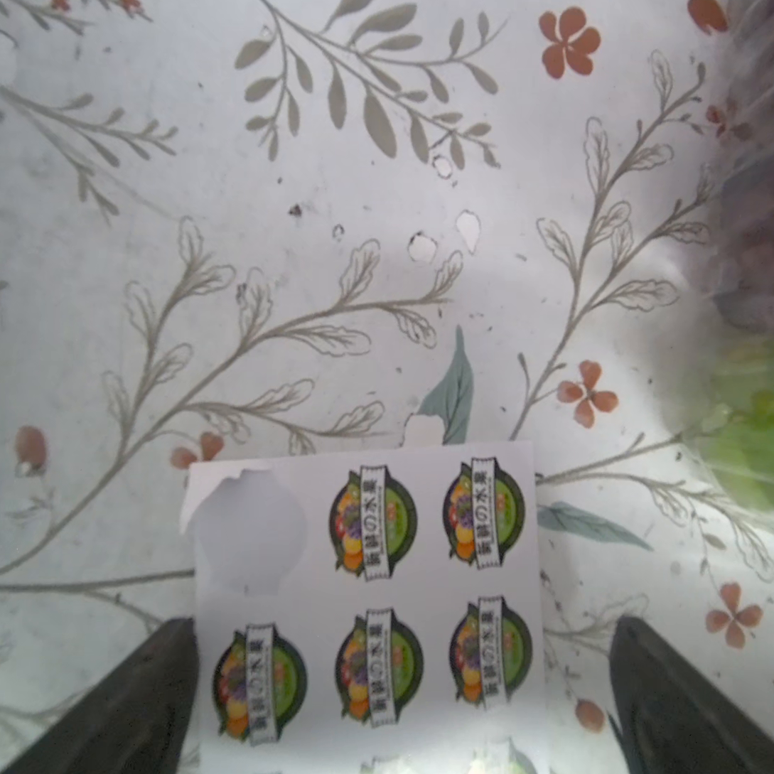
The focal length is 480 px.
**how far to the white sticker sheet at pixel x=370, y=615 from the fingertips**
11 mm

